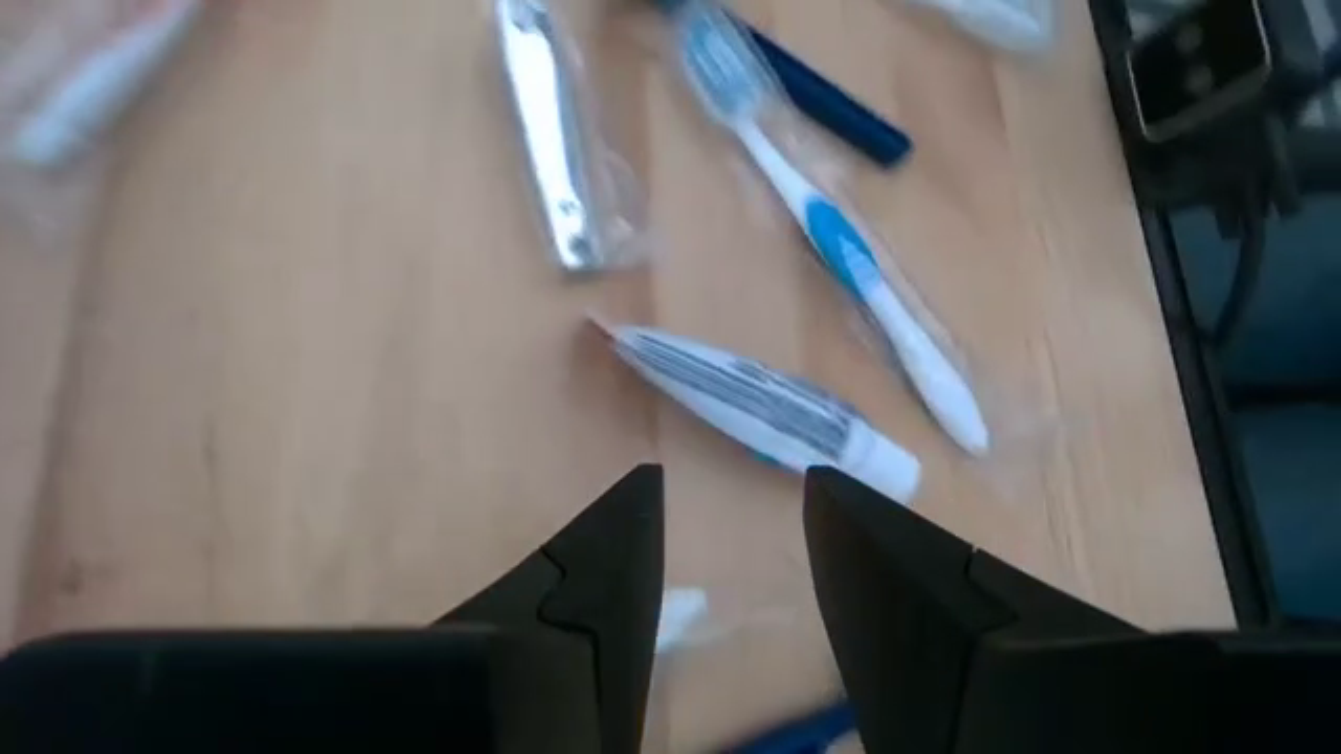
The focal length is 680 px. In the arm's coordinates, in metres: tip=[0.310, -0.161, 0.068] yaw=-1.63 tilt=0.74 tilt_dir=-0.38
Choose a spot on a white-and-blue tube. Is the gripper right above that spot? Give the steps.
White-and-blue tube: at (765, 409)
Spot straight below the gripper: (638, 548)
Gap right in the image ≈ 0.027 m
Gap up in the image ≈ 0.034 m
Image right, in the arm's axes = (cos(yaw), sin(yaw)) = (cos(-1.63), sin(-1.63)) = (-0.059, -0.998)
Image up, in the arm's axes = (-sin(yaw), cos(yaw)) = (0.998, -0.059)
Move = gap right * image right + gap up * image up = 0.027 * (-0.059, -0.998) + 0.034 * (0.998, -0.059) = (0.032, -0.029) m
Target = tip + move = (0.310, -0.161) + (0.032, -0.029) = (0.342, -0.190) m
Distance to move = sqrt(0.032^2 + (-0.029)^2) = 0.043 m
Lined up (within 0.02 m)? 0.043 >= 0.02, so no
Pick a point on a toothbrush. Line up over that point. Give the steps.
Toothbrush: at (841, 239)
Spot straight below the gripper: (638, 548)
Gap right in the image ≈ 0.057 m
Gap up in the image ≈ 0.092 m
Image right, in the arm's axes = (cos(yaw), sin(yaw)) = (cos(-1.63), sin(-1.63)) = (-0.059, -0.998)
Image up, in the arm's axes = (-sin(yaw), cos(yaw)) = (0.998, -0.059)
Move = gap right * image right + gap up * image up = 0.057 * (-0.059, -0.998) + 0.092 * (0.998, -0.059) = (0.088, -0.062) m
Target = tip + move = (0.310, -0.161) + (0.088, -0.062) = (0.398, -0.223) m
Distance to move = sqrt(0.088^2 + (-0.062)^2) = 0.108 m
Lined up before moving (within 0.02 m)? 0.108 >= 0.02, so no
